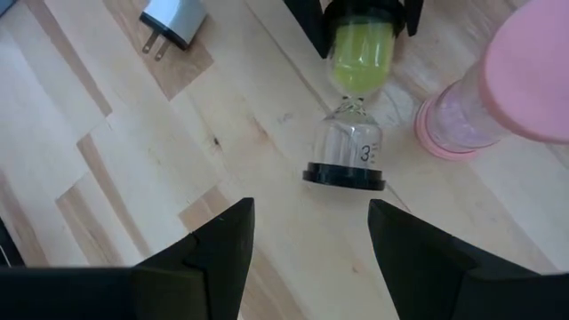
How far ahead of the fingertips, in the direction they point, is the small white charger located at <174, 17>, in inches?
4.5in forward.
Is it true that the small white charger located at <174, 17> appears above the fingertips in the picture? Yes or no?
Yes.
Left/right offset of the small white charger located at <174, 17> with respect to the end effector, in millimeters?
84mm left, more or less.
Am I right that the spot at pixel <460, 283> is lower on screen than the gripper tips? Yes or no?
Yes.
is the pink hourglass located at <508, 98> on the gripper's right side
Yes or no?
yes
